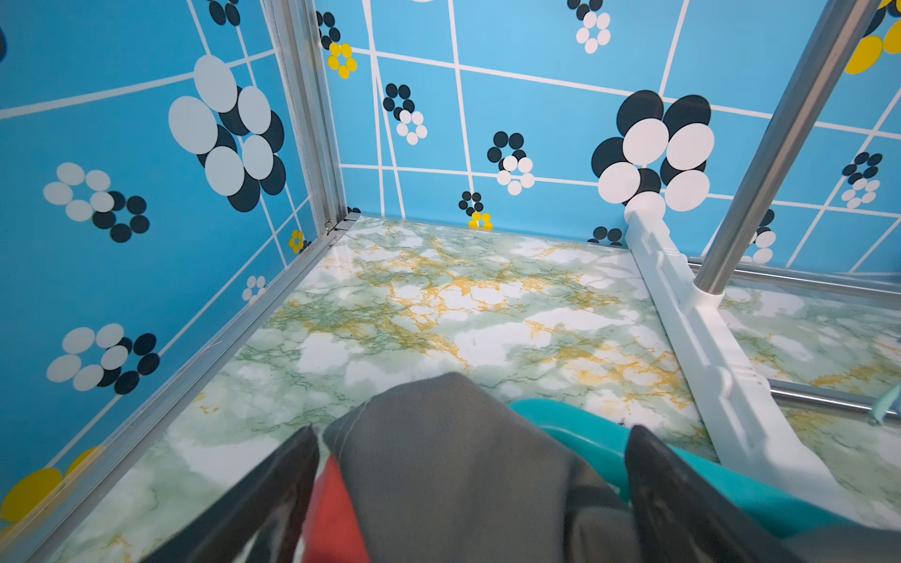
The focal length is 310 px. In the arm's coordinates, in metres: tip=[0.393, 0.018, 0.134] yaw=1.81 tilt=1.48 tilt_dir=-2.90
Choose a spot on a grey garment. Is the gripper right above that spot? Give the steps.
Grey garment: at (452, 477)
Where the gripper would land: (464, 452)
Offset right in the picture ≈ -0.004 m
Offset up in the picture ≈ -0.006 m
Picture right, in the arm's axes = (cos(yaw), sin(yaw)) = (cos(1.81), sin(1.81)) = (-0.237, 0.972)
Picture up, in the arm's axes = (-sin(yaw), cos(yaw)) = (-0.972, -0.237)
Move = offset right × picture right + offset up × picture up = -0.004 × (-0.237, 0.972) + (-0.006) × (-0.972, -0.237) = (0.007, -0.002) m
Target = tip + move = (0.393, 0.018) + (0.007, -0.002) = (0.400, 0.016) m
Length of the move = √(0.007² + (-0.002)²) = 0.007 m
Lined up (within 0.02 m)? 0.007 < 0.02, so yes
